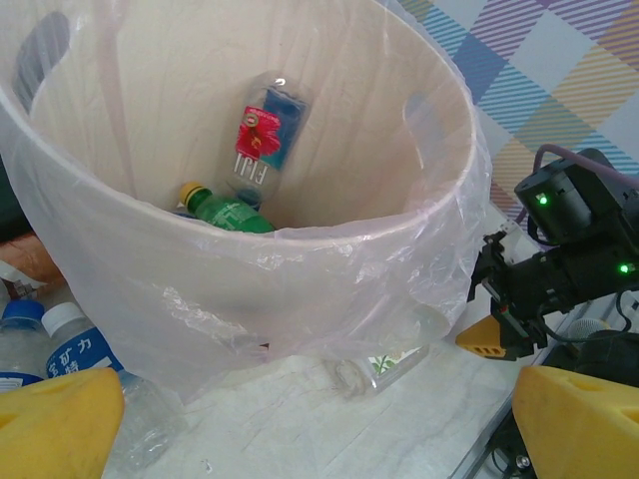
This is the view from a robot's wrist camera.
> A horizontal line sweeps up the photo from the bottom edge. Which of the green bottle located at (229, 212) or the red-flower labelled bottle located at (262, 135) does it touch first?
the green bottle
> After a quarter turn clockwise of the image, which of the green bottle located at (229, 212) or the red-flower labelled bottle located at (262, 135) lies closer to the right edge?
the red-flower labelled bottle
